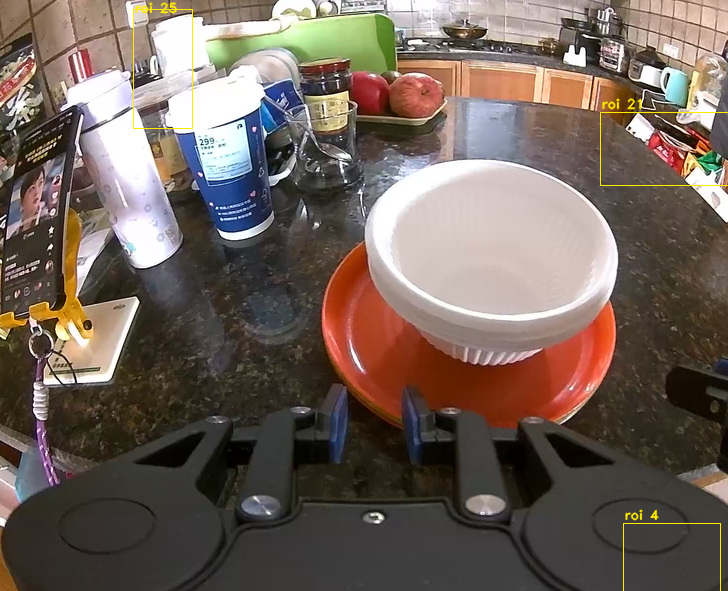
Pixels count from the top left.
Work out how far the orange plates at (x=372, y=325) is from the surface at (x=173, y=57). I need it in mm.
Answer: around 487 millimeters
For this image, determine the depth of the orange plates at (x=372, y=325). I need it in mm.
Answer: around 249 millimeters
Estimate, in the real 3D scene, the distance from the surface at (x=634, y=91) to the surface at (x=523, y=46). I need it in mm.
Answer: around 1003 millimeters
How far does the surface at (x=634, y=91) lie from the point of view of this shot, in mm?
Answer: around 1746 millimeters
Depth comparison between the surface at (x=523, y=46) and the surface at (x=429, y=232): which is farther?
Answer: the surface at (x=523, y=46)
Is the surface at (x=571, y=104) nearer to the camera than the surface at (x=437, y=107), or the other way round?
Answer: the surface at (x=437, y=107)
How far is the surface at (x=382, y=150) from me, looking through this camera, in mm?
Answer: around 490 millimeters
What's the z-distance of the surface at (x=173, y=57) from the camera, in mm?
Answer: around 418 millimeters
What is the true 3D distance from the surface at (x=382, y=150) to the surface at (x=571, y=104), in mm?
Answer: around 2600 millimeters
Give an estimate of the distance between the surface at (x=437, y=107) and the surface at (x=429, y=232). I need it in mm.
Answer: around 415 millimeters
